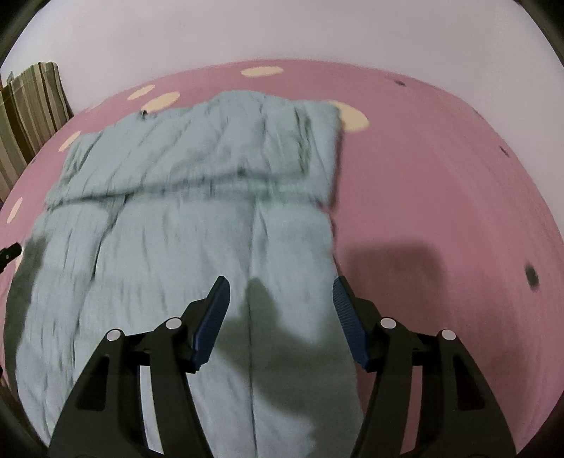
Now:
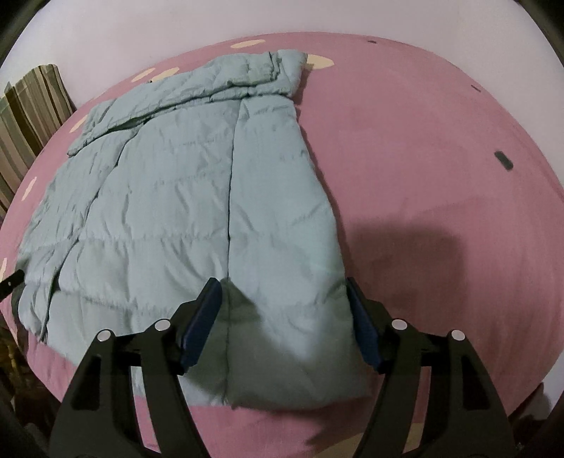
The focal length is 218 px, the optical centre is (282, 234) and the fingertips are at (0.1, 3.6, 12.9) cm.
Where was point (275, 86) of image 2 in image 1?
[306, 186]
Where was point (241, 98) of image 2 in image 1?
[257, 200]
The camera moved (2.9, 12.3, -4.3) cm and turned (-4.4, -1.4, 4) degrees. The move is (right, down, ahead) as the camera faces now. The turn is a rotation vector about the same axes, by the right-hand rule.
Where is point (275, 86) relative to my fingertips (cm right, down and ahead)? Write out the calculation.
In image 1: (306, 186)
Lens distortion: too large to triangulate
Depth by eye ≈ 22.5 cm
Right of the camera ≈ -0.8 cm
Down from the camera ≈ -18.4 cm
From the fingertips = (right, down, depth) - fingertips = (-0.8, -18.4, 22.5) - (0.1, 3.6, 12.9) = (-0.9, -22.0, 9.6) cm
Between the fingers? no
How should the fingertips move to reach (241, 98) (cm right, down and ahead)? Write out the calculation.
In image 1: (257, 200)
Lens distortion: too large to triangulate
Depth by eye ≈ 22.4 cm
Right of the camera ≈ -4.9 cm
Down from the camera ≈ -16.5 cm
From the fingertips = (right, down, depth) - fingertips = (-4.9, -16.5, 22.4) - (0.1, 3.6, 12.9) = (-5.0, -20.1, 9.5) cm
Between the fingers? no
